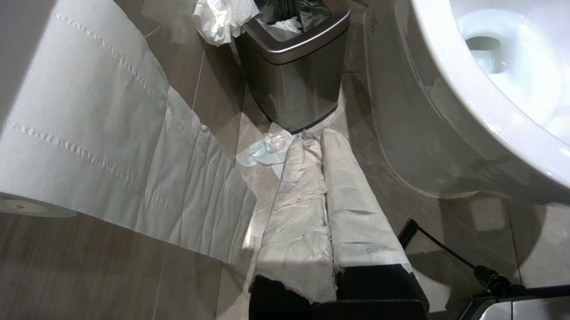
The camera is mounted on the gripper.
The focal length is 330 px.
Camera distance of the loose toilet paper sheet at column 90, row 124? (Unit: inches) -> around 5.6 inches
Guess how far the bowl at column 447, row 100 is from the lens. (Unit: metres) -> around 0.362 metres
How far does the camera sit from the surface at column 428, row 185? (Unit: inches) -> around 26.2 inches
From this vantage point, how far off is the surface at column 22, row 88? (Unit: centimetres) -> around 12.2 centimetres
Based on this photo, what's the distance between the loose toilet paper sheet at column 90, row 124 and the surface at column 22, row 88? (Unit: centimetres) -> around 2.7 centimetres
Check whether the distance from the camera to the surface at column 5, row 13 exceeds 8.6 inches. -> nope
